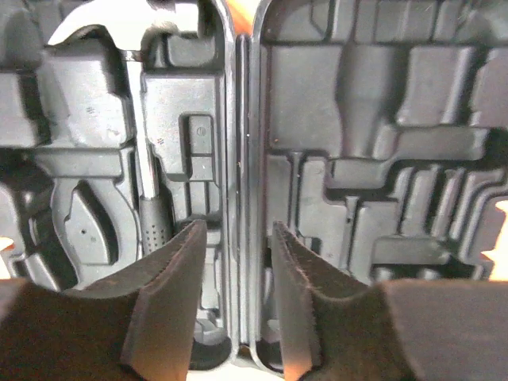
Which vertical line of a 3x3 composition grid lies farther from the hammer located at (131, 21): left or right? right
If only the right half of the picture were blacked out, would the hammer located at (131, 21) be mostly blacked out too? no
